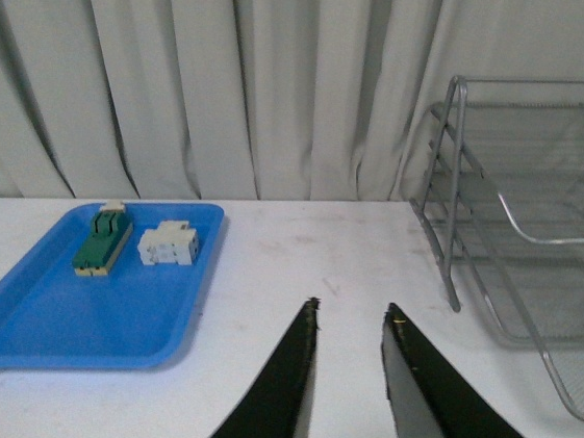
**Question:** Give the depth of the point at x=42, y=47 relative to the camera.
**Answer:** 23.6 inches

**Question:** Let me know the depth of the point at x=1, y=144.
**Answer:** 27.3 inches

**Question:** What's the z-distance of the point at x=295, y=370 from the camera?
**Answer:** 2.9 inches

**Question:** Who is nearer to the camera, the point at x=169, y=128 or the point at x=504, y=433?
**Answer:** the point at x=504, y=433

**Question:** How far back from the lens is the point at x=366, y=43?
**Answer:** 23.0 inches

